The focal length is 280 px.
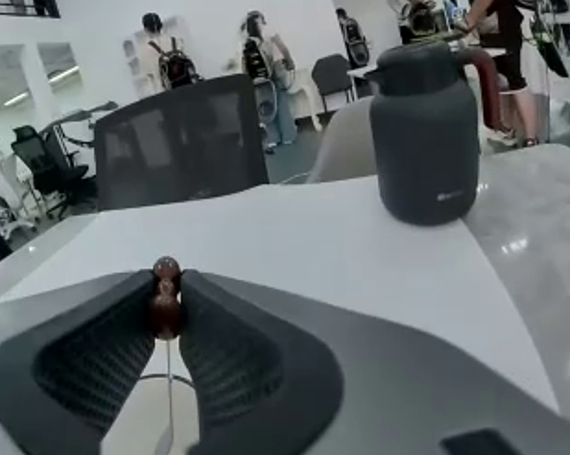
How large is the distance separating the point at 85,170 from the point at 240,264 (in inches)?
120.64

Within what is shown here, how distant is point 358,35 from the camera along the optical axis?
3.70 metres

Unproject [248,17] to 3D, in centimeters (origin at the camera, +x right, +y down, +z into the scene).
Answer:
(-22.0, -205.3, 229.7)

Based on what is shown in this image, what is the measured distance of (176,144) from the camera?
1.896ft

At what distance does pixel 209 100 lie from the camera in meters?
0.56

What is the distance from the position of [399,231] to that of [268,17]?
327.3 cm

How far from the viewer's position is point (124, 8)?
2.40 metres

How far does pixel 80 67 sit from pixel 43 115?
97.5 cm

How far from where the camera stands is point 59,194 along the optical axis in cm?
248.5

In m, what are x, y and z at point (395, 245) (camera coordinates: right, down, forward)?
(0.134, 0.025, 0.367)

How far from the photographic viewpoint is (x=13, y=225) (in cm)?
212.1

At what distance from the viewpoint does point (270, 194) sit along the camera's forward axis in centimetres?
54.7

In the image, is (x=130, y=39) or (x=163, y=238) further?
(x=130, y=39)

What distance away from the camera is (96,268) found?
40.4 cm

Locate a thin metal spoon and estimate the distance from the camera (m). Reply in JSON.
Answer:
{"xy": [166, 301], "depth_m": 0.100}

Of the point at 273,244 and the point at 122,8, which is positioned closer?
the point at 273,244

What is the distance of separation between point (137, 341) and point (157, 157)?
58.1cm

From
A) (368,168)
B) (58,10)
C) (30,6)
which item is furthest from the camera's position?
(58,10)
